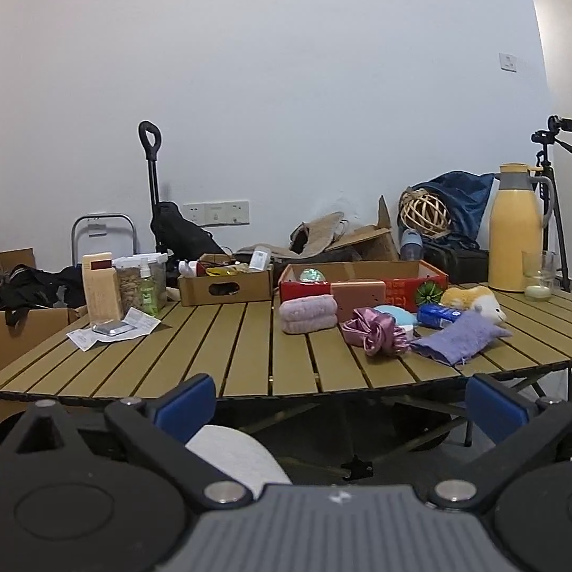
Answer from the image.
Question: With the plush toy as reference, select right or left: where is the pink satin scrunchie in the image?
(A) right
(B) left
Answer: B

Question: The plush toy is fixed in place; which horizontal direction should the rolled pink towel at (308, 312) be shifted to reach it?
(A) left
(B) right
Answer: B

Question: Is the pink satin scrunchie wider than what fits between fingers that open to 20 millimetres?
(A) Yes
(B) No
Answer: A

